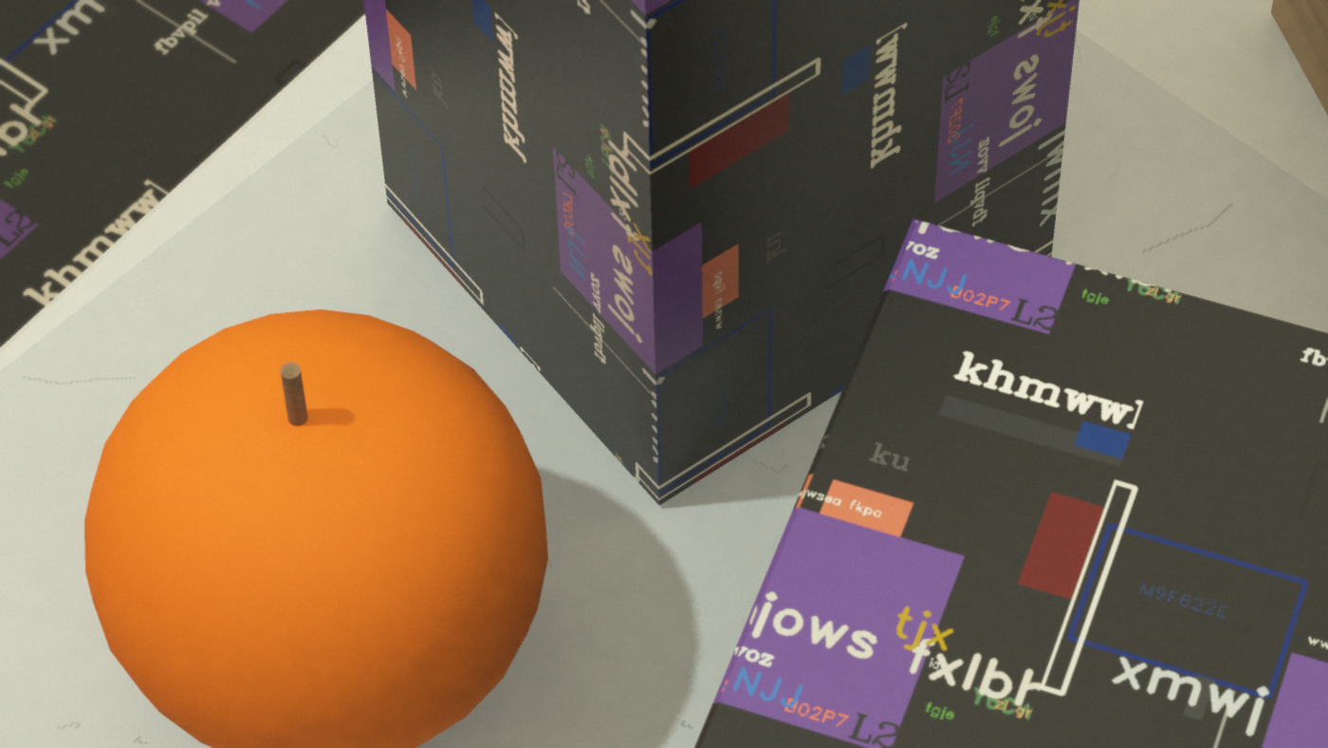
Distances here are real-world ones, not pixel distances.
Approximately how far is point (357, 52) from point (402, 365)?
0.361 ft

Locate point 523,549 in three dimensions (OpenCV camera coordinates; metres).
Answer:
(-0.018, 0.022, 0.494)

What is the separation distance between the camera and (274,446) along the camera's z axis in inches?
18.98

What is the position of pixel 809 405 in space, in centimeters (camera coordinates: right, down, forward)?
(2.0, 0.4, 54.9)

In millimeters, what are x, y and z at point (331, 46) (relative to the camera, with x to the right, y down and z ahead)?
(-51, -50, 594)

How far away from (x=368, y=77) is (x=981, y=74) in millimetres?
113

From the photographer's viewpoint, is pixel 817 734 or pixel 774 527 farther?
pixel 774 527

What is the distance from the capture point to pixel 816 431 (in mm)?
549

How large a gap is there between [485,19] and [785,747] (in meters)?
0.112

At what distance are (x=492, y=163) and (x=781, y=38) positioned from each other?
6.2cm

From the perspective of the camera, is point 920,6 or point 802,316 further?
point 802,316

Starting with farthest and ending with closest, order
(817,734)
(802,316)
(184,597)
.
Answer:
(802,316), (184,597), (817,734)

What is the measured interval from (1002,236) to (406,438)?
10.7 centimetres

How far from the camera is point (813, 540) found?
18.05 inches

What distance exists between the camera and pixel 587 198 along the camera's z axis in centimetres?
50.4

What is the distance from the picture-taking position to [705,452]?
0.539 meters

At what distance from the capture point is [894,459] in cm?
46.5

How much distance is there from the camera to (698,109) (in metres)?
0.478

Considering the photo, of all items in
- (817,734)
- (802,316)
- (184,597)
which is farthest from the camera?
(802,316)

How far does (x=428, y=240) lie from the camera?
0.566 m

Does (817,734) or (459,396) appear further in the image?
(459,396)

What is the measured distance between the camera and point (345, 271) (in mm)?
567

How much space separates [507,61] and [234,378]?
54 millimetres
